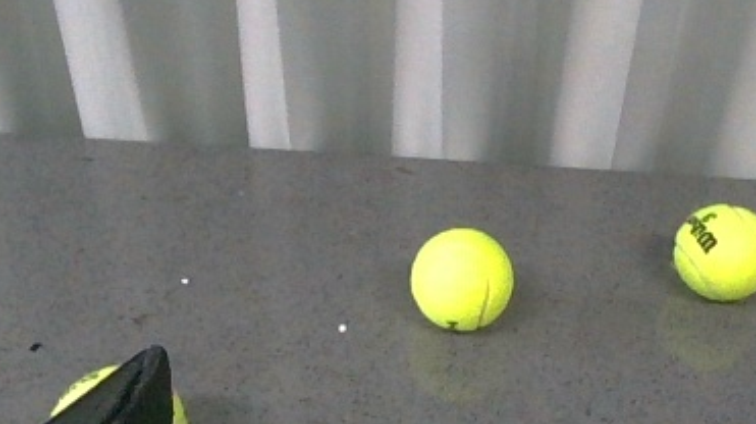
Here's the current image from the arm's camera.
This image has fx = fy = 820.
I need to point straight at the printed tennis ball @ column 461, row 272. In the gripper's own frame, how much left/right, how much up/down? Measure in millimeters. right by 16 millimeters, down by 221 millimeters
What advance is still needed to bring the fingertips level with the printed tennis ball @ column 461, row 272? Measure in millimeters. 349 millimeters
